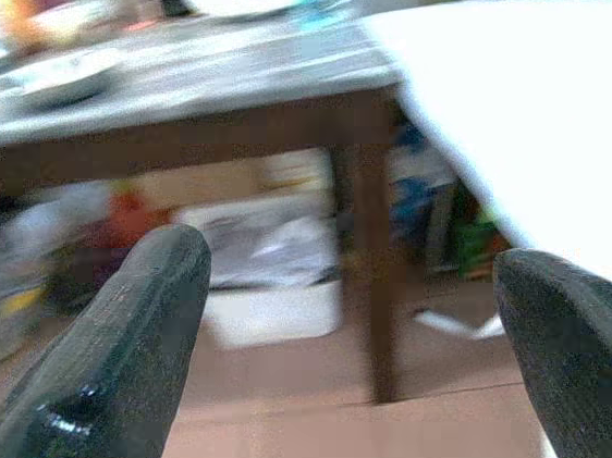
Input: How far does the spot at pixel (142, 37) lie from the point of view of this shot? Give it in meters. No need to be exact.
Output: Maybe 0.87 meters.
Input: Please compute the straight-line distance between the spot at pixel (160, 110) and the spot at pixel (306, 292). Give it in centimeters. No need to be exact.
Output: 60 centimeters
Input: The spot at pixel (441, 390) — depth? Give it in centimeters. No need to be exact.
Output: It's about 95 centimeters away.
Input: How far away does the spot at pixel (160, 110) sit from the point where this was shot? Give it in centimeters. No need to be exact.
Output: It's roughly 50 centimeters from the lens.
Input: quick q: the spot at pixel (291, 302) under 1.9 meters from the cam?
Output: yes
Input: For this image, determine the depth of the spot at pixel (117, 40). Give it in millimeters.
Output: Looks like 884 millimeters.
